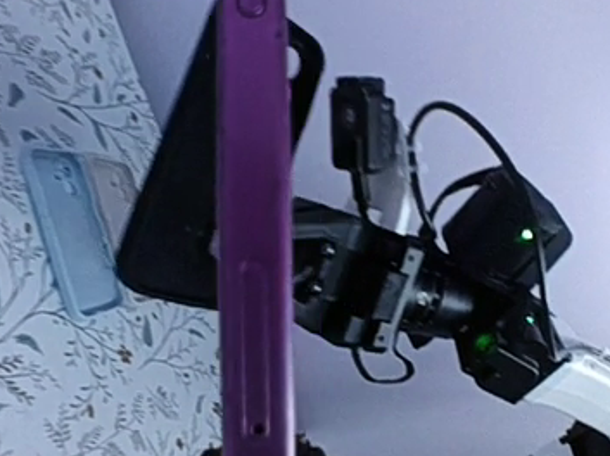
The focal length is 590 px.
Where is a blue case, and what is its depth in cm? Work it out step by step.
Pixel: (59, 185)
Opposite edges: (46, 149), (98, 310)
Size in the image = √((98 − 46)² + (310 − 149)²) = 169 px
Actual size ≈ 14.6 cm
Depth = focal length × actual size ÷ size in the image = 590 × 14.6 ÷ 169 = 51.0 cm
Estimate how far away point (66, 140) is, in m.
0.54
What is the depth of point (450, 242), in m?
0.35
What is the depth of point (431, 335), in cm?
36.4
